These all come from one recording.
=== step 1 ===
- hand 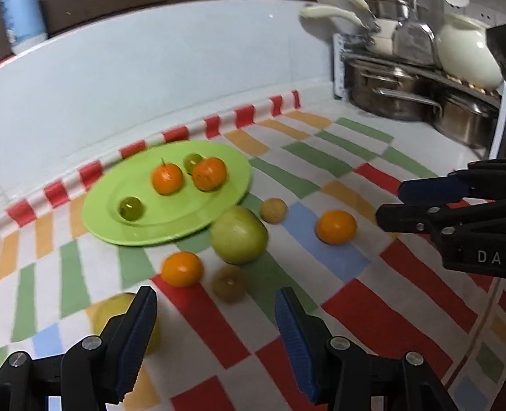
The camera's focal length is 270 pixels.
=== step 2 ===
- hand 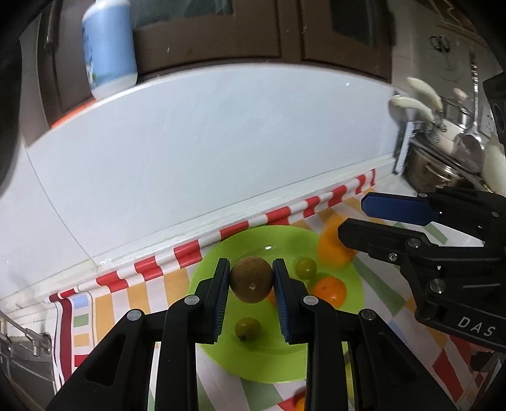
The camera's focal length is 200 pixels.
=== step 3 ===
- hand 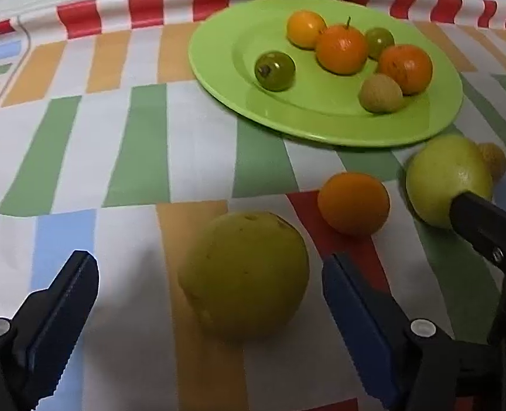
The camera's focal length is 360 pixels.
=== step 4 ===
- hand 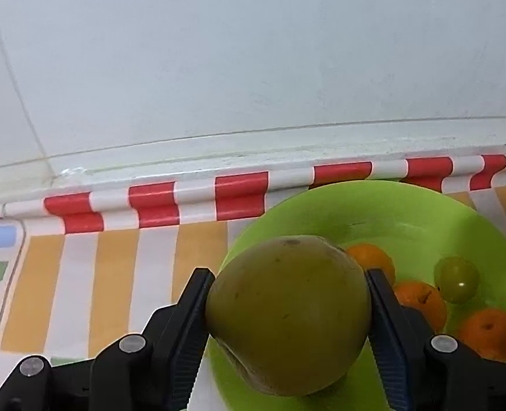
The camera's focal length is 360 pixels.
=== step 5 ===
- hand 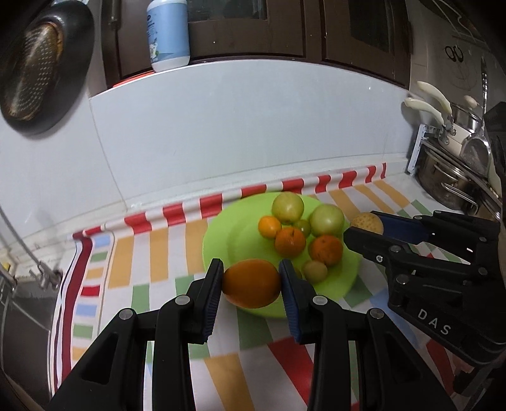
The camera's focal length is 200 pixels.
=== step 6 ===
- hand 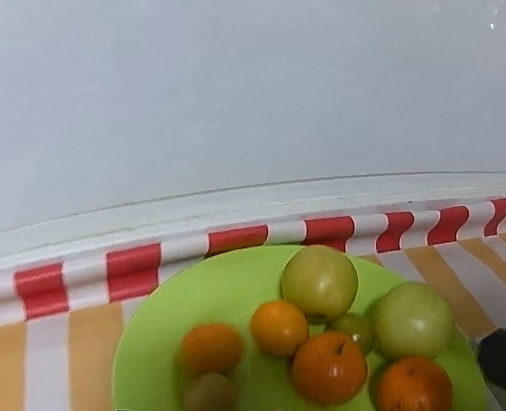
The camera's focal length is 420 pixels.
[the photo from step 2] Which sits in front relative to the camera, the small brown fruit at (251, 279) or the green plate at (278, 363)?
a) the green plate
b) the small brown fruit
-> b
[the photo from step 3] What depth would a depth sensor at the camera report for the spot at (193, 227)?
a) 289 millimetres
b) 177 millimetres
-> b
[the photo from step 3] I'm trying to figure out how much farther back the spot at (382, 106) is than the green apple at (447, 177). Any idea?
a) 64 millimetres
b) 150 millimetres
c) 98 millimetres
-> a
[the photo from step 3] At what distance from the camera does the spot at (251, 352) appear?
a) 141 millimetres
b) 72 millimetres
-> a
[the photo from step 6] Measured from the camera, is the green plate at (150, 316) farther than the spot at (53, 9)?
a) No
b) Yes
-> b
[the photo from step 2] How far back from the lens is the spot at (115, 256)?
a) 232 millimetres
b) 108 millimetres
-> a
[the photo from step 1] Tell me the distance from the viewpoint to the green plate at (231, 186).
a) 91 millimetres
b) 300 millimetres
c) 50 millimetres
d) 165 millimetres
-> b
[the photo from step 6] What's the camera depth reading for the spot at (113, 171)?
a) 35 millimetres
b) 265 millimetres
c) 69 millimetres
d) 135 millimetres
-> b
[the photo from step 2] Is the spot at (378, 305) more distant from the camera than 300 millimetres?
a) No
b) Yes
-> a
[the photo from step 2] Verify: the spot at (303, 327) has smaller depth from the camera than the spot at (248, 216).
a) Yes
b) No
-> a
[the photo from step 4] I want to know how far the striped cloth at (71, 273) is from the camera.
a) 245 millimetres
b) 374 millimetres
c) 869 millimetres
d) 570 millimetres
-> a
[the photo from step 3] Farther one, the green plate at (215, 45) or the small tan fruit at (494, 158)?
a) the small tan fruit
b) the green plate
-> b
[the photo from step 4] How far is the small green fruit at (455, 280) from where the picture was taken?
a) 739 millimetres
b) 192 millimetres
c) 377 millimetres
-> b
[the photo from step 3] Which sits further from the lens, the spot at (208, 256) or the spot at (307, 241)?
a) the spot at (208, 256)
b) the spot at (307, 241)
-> b
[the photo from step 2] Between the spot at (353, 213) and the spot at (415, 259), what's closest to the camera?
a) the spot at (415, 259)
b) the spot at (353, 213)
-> a
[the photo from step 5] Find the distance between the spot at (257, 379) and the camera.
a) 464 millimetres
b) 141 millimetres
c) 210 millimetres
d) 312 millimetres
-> b
